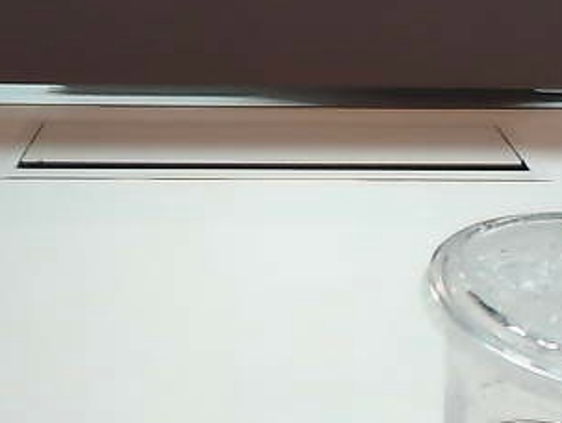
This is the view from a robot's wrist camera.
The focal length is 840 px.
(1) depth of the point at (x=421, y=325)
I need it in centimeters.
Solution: 44.1
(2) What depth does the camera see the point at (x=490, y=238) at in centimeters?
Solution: 25.6
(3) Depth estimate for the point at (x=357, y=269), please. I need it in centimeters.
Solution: 49.2
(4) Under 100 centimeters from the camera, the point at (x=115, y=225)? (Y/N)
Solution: Y
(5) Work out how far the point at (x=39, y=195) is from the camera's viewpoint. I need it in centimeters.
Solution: 57.7
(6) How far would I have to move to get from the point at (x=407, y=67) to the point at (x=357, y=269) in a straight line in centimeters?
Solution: 27.9
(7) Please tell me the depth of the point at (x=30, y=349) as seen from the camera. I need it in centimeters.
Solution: 41.8
